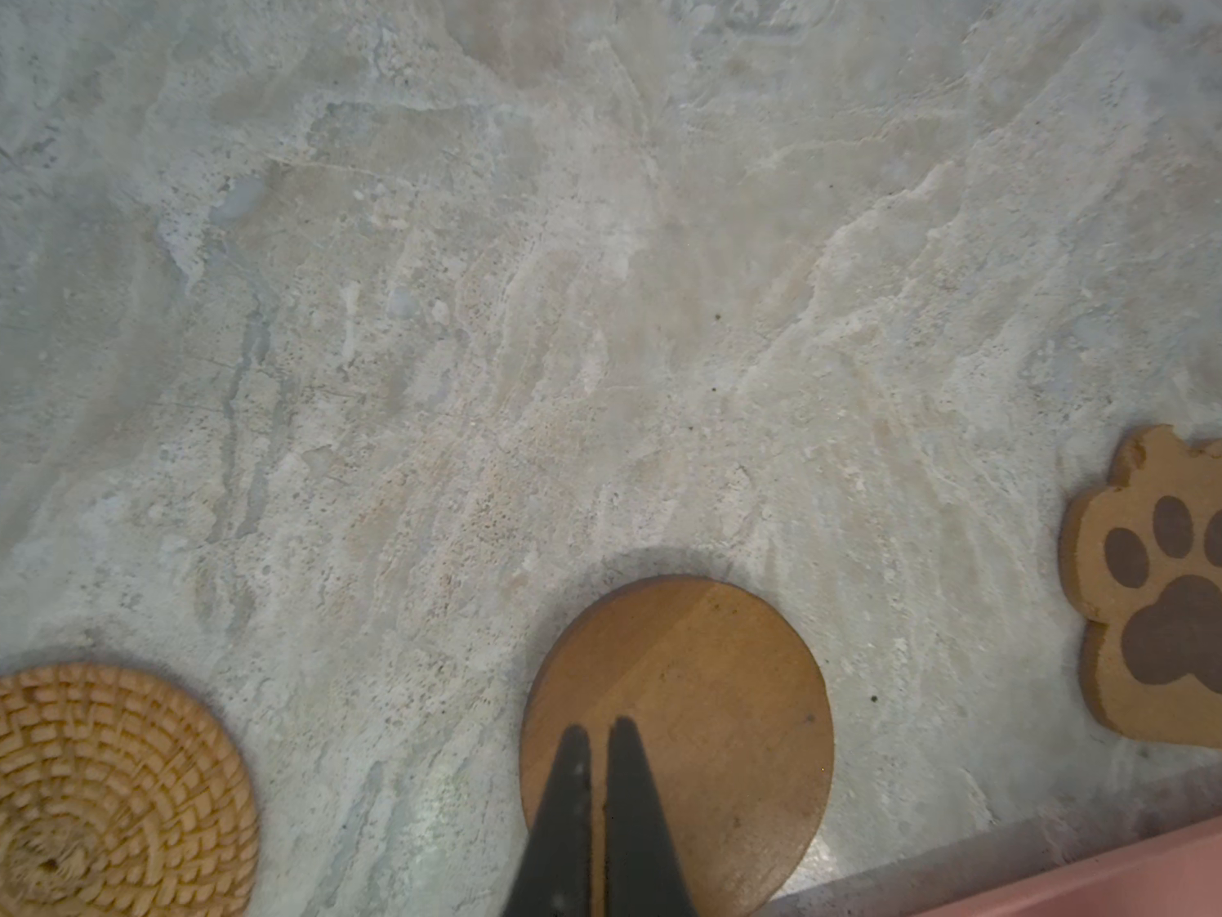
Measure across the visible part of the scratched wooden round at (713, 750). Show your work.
True size ≈ 10.9 cm
Opposite edges: (528, 700), (831, 782)
Apparent size = sqrt((831 - 528)^2 + (782 - 700)^2) = 314 px
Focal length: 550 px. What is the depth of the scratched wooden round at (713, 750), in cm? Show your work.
Distance from the camera = focal length * true size / apparent size = 550 * 10.9 / 314 = 19.1 cm
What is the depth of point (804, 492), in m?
0.208
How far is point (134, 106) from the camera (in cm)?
17.9
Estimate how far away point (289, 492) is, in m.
0.180
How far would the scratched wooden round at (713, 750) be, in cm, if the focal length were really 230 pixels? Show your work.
Distance from the camera = focal length * true size / apparent size = 230 * 10.9 / 314 = 8.0 cm
